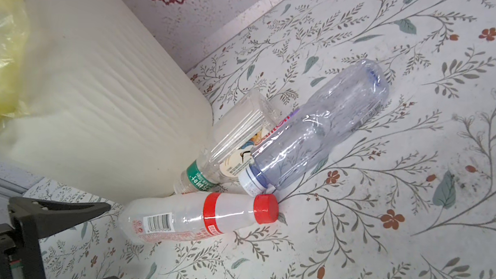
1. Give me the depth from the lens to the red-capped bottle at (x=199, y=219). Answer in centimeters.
Roughly 30.4 centimeters.
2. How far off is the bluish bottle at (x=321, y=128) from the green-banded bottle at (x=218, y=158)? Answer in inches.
Roughly 5.0 inches.
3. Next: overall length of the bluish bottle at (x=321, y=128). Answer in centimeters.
Roughly 18.6 centimeters.
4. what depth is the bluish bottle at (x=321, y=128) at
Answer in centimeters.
Roughly 28.3 centimeters.
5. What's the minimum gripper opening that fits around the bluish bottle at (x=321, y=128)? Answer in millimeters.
Roughly 58 millimeters.
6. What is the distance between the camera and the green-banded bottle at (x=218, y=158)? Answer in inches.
Roughly 12.8 inches.
